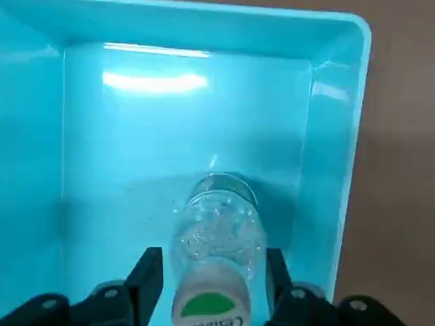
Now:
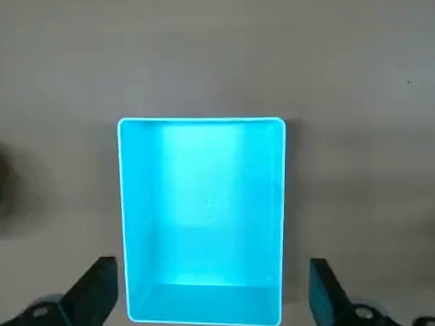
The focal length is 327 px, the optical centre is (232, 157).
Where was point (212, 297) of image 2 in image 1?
out of view
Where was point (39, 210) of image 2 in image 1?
out of view
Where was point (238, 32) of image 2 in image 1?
out of view
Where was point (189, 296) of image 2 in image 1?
out of view
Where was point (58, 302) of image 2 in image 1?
on the gripper
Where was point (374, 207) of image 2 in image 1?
out of view
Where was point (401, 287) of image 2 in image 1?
out of view
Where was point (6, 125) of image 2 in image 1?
out of view
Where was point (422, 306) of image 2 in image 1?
out of view
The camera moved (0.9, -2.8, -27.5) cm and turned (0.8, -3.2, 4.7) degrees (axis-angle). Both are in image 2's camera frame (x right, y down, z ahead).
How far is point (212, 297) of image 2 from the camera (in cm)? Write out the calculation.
Match in image 1: out of view, so can't triangulate
Depth: about 57.7 cm
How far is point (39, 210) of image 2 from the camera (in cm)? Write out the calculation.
Match in image 1: out of view, so can't triangulate
Depth: about 60.7 cm
